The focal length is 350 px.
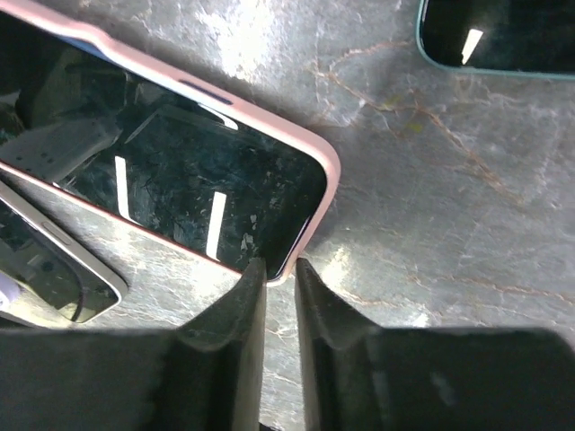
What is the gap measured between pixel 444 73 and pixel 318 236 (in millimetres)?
76

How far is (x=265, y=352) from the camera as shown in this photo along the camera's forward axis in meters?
0.208

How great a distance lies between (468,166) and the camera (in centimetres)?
11.5

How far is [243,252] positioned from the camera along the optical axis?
15.0 centimetres

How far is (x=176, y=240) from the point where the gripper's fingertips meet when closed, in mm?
48

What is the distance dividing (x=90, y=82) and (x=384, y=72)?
100 millimetres

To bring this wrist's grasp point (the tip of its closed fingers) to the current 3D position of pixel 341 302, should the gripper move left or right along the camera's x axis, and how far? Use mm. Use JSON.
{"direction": "right", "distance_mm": 17}

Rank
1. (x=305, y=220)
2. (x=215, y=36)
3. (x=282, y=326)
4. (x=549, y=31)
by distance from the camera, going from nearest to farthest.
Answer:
1. (x=549, y=31)
2. (x=215, y=36)
3. (x=305, y=220)
4. (x=282, y=326)

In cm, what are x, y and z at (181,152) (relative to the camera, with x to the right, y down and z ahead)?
(-3.9, -2.4, 13.0)

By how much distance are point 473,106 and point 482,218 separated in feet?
0.137

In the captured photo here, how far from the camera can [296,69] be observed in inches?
4.41

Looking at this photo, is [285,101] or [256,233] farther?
[256,233]

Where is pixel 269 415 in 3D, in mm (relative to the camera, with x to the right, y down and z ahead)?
(-12, 146, 255)

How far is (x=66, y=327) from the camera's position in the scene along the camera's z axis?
0.259 meters

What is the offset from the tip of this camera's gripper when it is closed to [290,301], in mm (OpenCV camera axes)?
(4, 22, 28)

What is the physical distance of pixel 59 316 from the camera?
25.2 cm

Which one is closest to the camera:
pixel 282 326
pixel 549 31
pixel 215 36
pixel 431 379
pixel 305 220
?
pixel 431 379

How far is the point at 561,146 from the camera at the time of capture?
0.345 ft

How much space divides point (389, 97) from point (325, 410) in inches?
3.54

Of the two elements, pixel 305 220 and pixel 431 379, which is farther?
pixel 305 220

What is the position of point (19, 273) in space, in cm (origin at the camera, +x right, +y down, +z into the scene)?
(-16.4, 3.5, 21.4)

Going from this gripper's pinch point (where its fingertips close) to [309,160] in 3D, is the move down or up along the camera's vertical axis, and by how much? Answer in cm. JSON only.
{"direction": "up", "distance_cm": 4.0}

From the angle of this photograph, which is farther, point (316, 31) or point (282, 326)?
point (282, 326)

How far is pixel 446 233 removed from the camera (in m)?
0.132

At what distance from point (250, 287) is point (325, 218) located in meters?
0.050

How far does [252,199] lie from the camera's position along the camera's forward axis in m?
0.134

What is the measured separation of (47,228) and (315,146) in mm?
154
